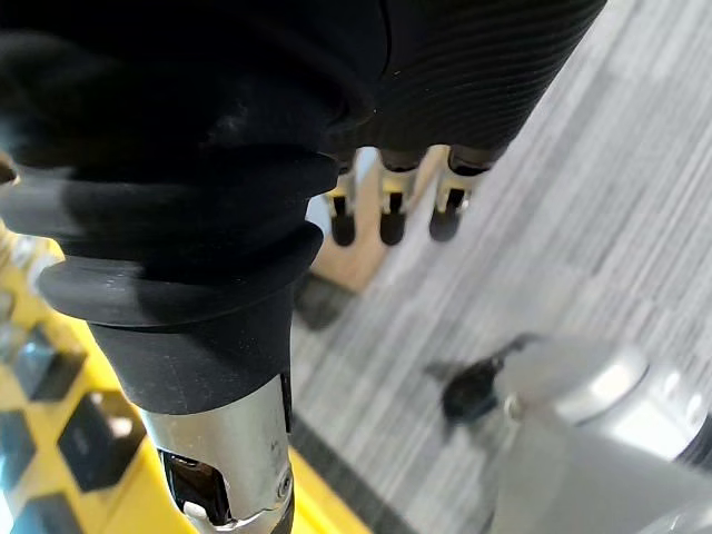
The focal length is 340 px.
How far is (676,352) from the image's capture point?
1.578 ft

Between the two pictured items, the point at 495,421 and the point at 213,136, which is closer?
the point at 213,136

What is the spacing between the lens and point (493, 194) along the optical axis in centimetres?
61.4

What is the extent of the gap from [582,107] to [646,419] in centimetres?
59.1

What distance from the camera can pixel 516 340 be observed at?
1.837 ft

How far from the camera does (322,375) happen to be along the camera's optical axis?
68.9cm

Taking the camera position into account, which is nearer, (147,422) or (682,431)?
(147,422)

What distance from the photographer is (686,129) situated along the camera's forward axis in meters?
0.521

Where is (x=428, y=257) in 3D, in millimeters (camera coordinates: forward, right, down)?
(638, 157, -43)

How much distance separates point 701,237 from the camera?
1.616 ft

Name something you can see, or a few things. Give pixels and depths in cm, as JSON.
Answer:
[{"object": "floor", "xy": [580, 200], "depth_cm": 56.1}]

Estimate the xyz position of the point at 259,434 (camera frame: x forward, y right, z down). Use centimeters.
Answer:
(8.4, -2.2, 3.9)

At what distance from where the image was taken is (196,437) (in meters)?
0.077

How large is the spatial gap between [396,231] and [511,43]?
134 millimetres

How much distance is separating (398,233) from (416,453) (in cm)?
52.7

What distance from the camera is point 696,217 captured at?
49.8cm

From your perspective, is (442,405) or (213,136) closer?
(213,136)

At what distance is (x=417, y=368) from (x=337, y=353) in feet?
0.538
